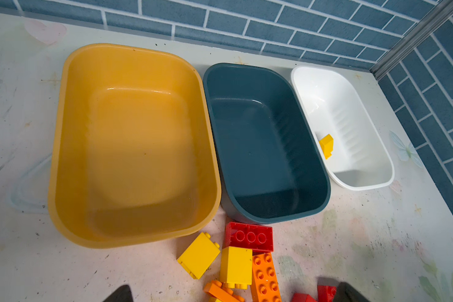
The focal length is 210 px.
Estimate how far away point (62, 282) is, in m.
0.216
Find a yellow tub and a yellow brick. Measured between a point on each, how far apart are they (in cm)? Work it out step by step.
Yellow tub: at (135, 190), depth ~ 27.1 cm
Yellow brick: at (202, 251), depth ~ 24.7 cm
Gap in the image plane ~ 11.3 cm
Depth gap = 27.1 - 24.7 = 2.4 cm
Straight-line distance = sqrt(gap in the image plane**2 + depth gap**2) = sqrt(11.3**2 + 2.4**2) = 11.6 cm
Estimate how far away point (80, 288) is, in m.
0.218
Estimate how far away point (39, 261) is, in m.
0.216
